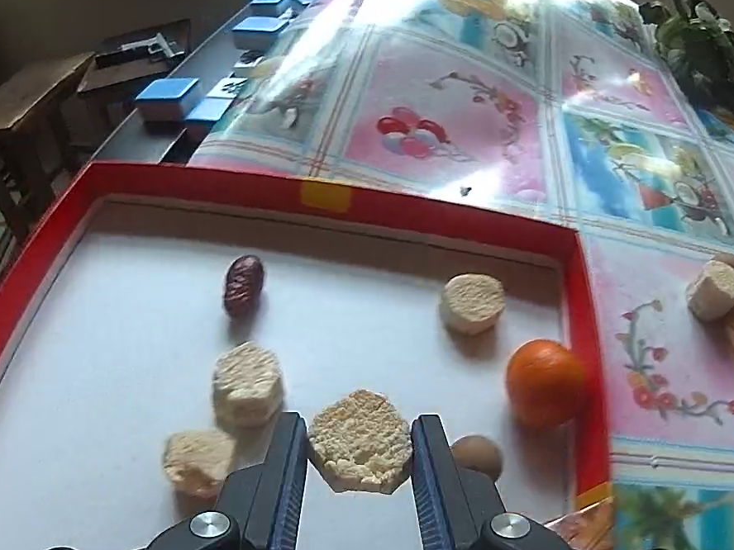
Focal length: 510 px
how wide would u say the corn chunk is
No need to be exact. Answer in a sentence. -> To grasp the corn chunk, the gripper must open about 2 centimeters.
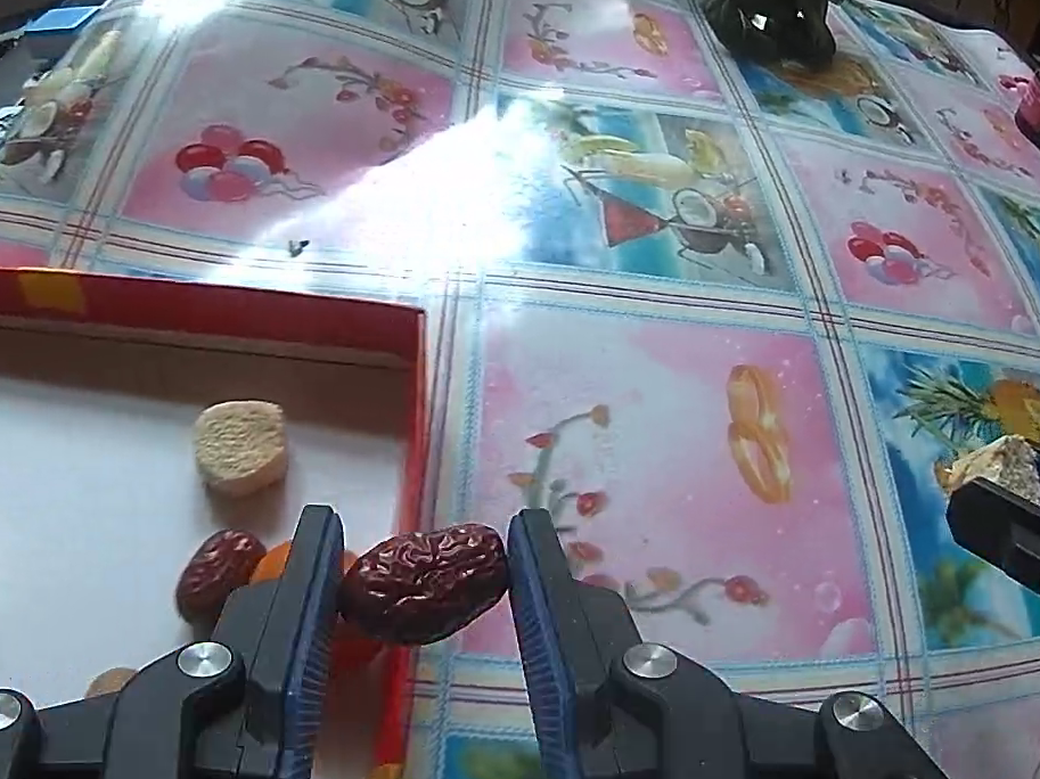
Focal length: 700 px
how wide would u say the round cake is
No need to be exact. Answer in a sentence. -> To grasp the round cake, the gripper must open about 3 centimeters.
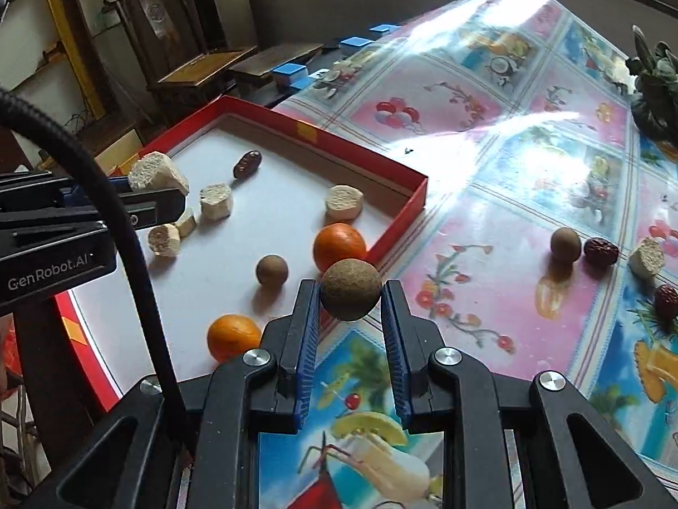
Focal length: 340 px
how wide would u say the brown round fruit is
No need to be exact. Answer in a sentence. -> To grasp the brown round fruit, the gripper must open about 2 centimeters.
